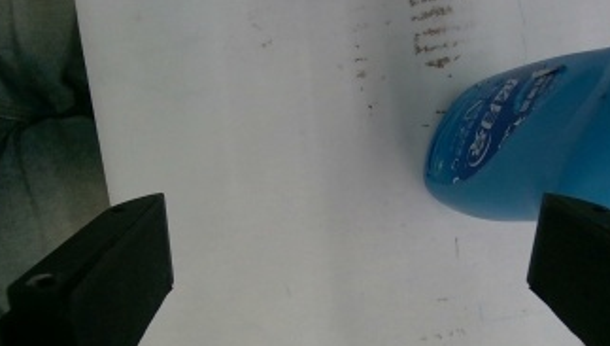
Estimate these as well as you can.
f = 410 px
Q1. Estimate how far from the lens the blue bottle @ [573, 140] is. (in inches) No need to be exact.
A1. 6 in

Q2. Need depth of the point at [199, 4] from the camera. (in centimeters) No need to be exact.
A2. 28 cm

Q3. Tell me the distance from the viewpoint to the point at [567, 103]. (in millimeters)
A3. 158 mm

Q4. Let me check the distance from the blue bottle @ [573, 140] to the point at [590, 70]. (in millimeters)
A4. 30 mm

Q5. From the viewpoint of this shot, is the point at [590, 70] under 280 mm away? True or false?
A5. true

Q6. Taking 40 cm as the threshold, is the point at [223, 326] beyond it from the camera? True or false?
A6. false

